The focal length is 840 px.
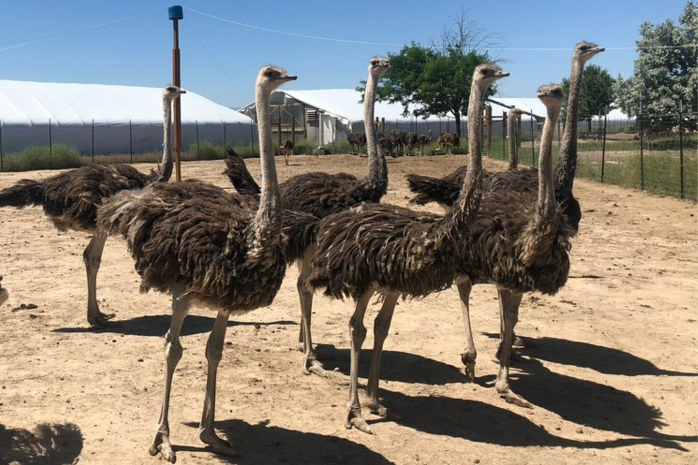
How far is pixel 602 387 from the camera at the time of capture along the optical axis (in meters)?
5.96

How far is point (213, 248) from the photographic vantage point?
14.3ft

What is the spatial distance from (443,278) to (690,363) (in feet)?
8.69

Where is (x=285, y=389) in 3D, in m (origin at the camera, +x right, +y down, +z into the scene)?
(-0.42, 1.04, 5.56)

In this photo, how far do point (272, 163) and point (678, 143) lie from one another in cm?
2229

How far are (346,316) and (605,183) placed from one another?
487 inches

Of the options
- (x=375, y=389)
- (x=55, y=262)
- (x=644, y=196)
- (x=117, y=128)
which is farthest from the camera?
(x=117, y=128)

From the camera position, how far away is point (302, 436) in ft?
15.8

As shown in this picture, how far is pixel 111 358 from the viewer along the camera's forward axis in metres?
6.00

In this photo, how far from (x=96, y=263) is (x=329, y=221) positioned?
2.52 metres

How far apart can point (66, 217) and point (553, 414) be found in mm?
4124

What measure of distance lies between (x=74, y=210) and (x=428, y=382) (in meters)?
3.21

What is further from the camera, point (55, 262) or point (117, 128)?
point (117, 128)

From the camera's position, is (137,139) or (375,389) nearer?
(375,389)

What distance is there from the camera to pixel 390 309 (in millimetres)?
5266

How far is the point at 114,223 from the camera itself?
198 inches

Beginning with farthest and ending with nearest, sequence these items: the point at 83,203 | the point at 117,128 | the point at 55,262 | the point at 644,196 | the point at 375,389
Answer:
the point at 117,128, the point at 644,196, the point at 55,262, the point at 83,203, the point at 375,389

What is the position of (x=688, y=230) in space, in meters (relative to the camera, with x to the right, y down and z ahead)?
(4.77, -0.03, 11.74)

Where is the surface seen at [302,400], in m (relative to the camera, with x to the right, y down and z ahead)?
(-0.30, 1.08, 5.38)

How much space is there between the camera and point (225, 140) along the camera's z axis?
1690 inches

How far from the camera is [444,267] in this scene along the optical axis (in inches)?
190

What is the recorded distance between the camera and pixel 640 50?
34.4 m

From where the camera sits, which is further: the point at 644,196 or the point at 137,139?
the point at 137,139
